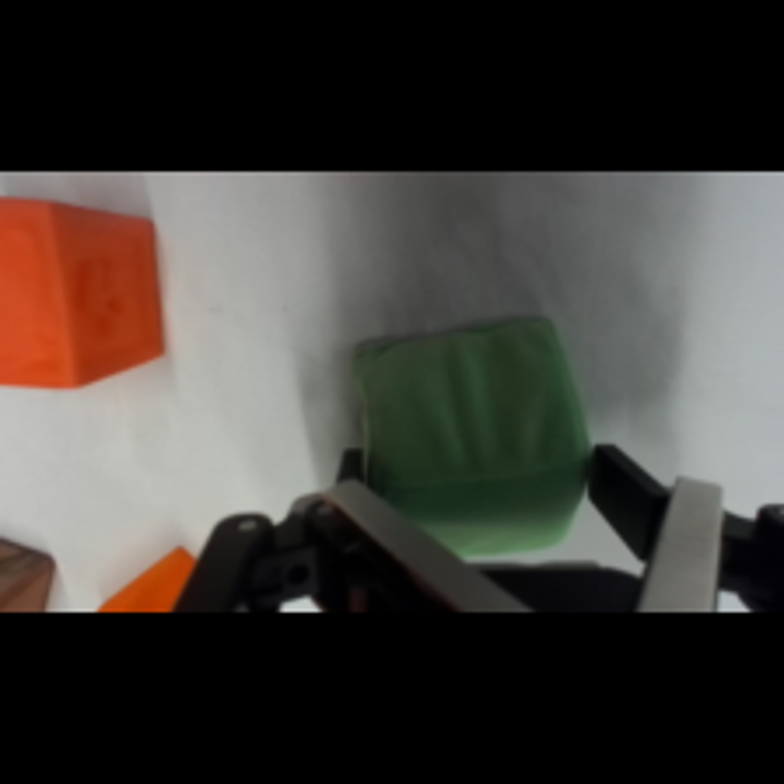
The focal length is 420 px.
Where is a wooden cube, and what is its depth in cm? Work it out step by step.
Location: (78, 299)
Endpoints: (82, 211), (82, 383)
Size in the image = 383 - 211 = 172 px
Actual size ≈ 5.2 cm
Depth = focal length × actual size / size in the image = 420 × 5.2 / 172 = 12.7 cm
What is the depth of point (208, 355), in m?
0.177
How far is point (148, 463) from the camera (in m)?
0.190
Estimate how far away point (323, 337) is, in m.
0.174
